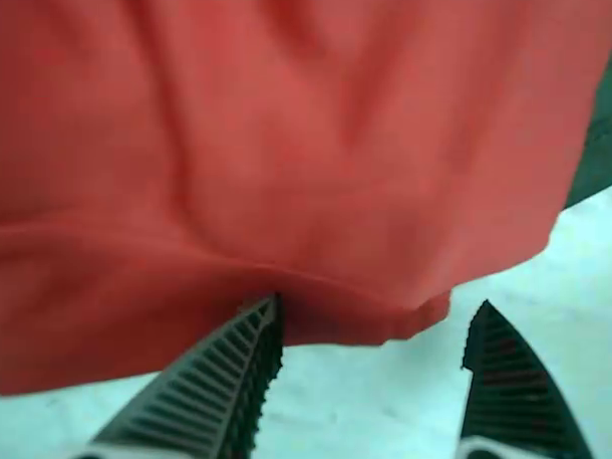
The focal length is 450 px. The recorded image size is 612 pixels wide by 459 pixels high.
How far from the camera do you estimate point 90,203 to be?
0.424 feet

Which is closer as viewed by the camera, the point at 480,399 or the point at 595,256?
the point at 480,399

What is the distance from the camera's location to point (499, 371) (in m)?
0.10

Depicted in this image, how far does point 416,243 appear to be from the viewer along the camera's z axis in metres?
0.14

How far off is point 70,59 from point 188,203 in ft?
0.16

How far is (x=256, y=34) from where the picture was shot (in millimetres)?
117

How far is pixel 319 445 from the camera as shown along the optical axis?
0.18 metres

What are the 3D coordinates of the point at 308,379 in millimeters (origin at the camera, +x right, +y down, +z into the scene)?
(1, 54, 163)

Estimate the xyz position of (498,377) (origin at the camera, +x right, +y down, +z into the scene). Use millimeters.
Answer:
(40, 31, 95)

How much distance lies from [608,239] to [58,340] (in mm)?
176

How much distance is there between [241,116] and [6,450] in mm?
168

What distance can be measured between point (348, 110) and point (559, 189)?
0.06m

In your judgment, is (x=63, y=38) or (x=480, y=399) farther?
(x=63, y=38)

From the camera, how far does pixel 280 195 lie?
13.4cm

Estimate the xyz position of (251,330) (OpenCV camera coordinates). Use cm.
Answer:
(-1.3, 2.5, 11.0)

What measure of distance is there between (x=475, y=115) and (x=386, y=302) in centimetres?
6.2

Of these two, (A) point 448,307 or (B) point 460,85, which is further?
(A) point 448,307

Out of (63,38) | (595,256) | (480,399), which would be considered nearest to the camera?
(480,399)

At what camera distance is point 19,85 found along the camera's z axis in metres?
0.12

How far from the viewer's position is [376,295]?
145 millimetres

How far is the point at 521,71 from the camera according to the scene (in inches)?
4.63

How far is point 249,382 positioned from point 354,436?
96 mm

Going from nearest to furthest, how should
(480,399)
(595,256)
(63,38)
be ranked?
(480,399) < (63,38) < (595,256)
